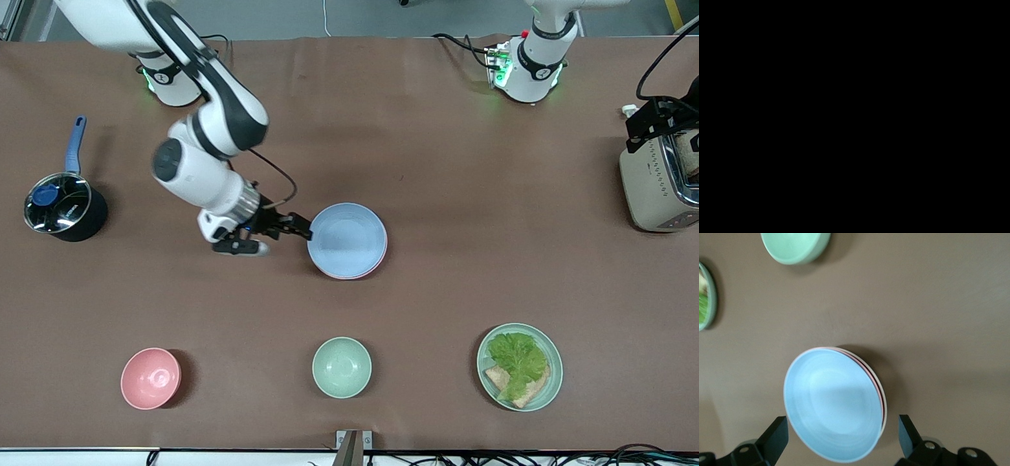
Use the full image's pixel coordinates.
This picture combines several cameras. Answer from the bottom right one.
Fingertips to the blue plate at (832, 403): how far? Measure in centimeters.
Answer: 18.8 cm
